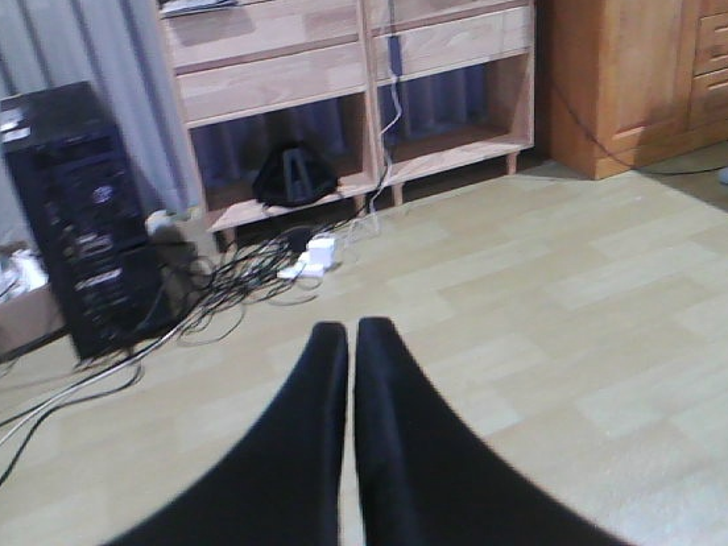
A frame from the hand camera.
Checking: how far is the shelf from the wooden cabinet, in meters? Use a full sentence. The distance separating the shelf and the wooden cabinet is roughly 1.12 m.
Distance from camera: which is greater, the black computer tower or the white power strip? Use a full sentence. Of the pair the black computer tower and the white power strip, the one farther out is the white power strip.
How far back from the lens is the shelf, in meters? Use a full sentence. Along the camera's viewing axis, the shelf is 1.90 m out.
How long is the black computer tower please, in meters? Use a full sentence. Physically, the black computer tower is about 0.74 m in length.
